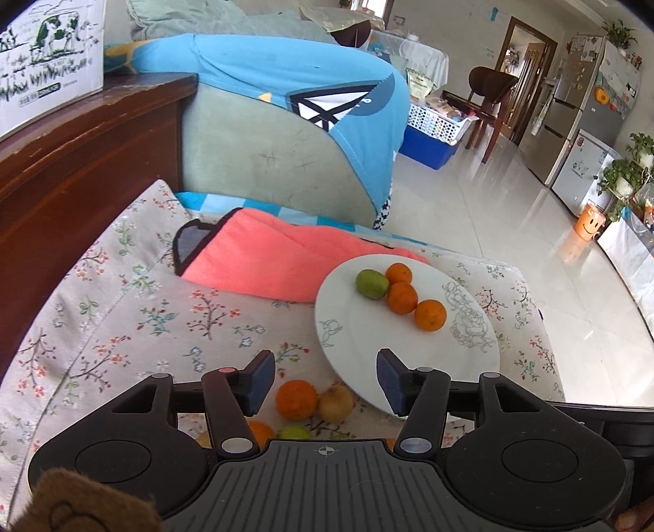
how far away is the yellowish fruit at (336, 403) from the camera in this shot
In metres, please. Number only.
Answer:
0.21
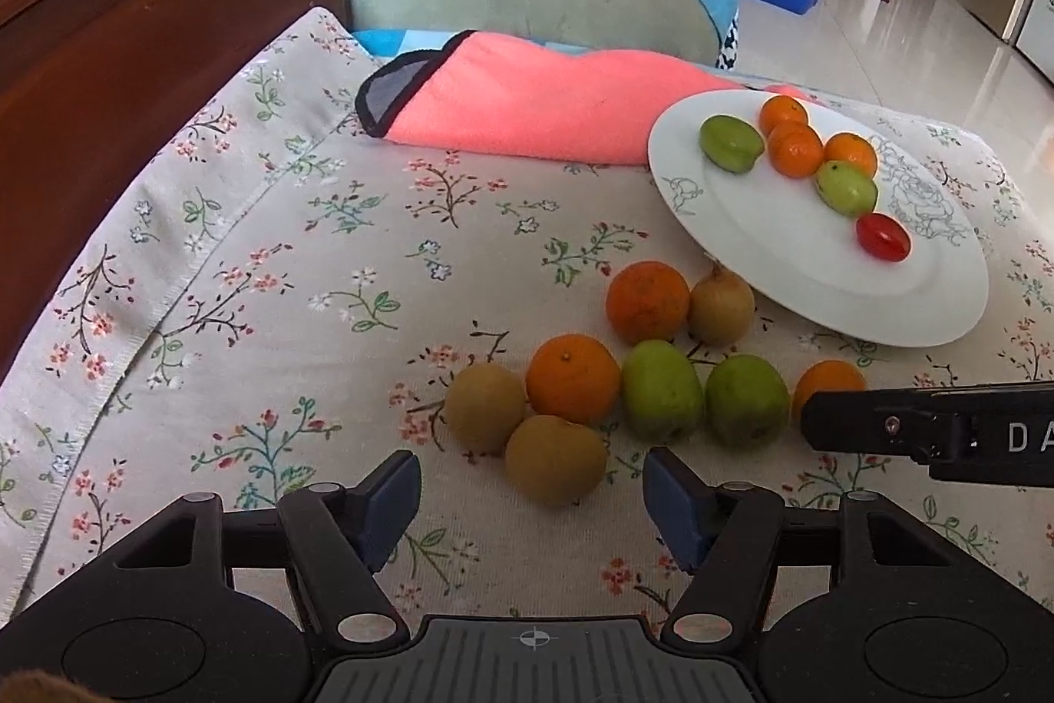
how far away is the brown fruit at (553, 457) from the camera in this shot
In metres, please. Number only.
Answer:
0.17
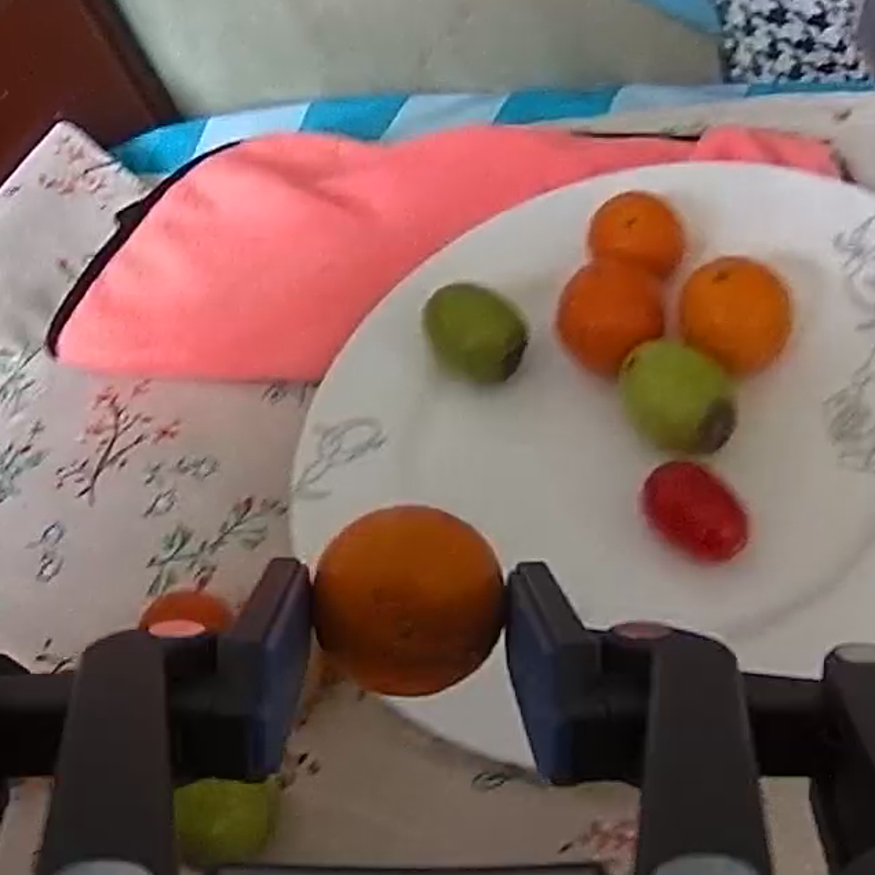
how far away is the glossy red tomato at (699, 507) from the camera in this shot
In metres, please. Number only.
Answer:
0.24
